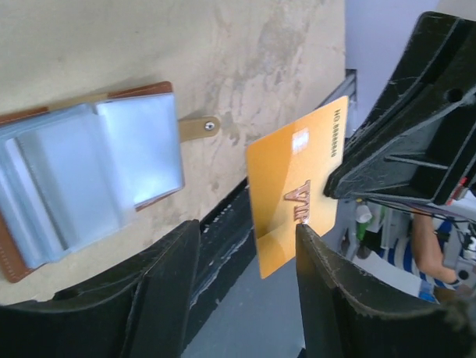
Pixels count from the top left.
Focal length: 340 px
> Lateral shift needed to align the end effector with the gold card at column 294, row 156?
0.8 in to the right.
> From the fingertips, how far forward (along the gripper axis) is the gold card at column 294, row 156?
0.6 in.
